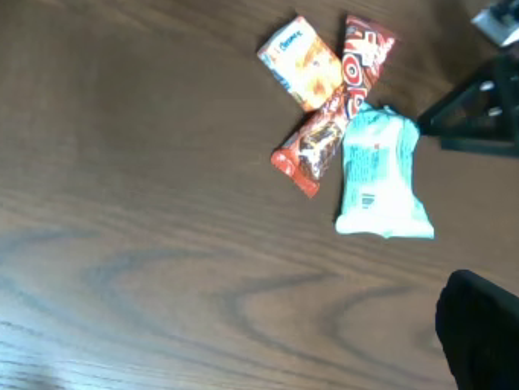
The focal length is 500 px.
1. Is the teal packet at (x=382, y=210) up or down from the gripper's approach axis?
down
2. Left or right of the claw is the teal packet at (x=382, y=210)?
right
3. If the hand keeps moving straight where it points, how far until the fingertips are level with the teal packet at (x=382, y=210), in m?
0.303
